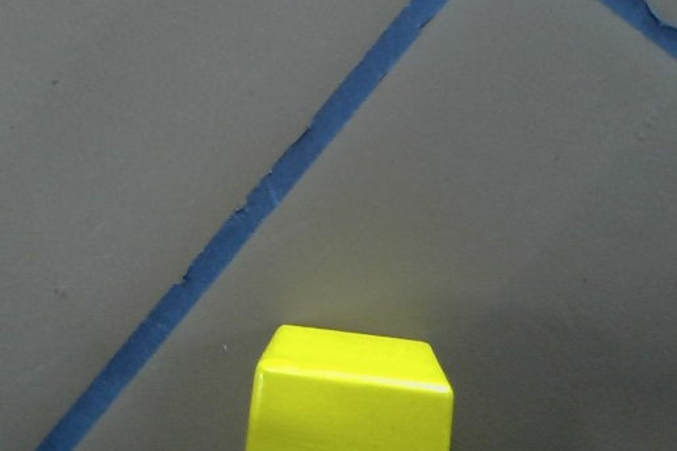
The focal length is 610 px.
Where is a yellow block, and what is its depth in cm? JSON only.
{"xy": [337, 393], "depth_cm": 15.1}
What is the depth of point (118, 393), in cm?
20.1
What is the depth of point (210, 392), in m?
0.200
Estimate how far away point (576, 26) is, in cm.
20.3
